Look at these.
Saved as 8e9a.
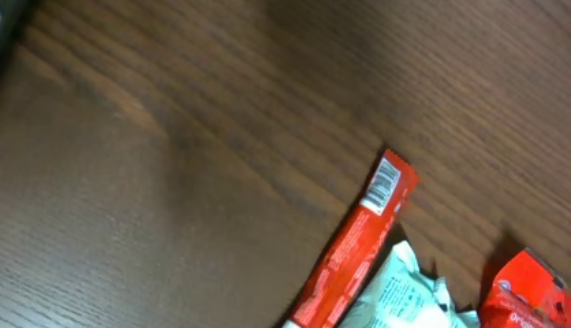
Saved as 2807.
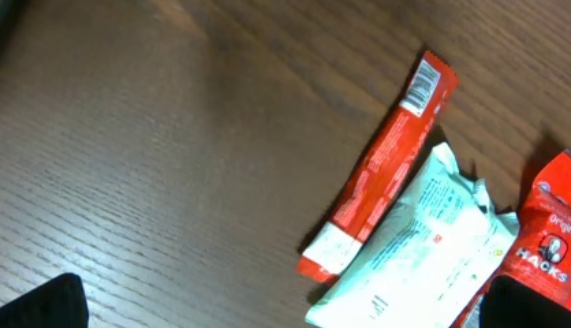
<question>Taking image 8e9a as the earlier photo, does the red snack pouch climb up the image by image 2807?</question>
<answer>yes</answer>
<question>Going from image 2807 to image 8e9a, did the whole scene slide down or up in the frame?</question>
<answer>down</answer>
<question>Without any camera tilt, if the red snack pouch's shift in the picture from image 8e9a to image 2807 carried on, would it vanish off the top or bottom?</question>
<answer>top</answer>
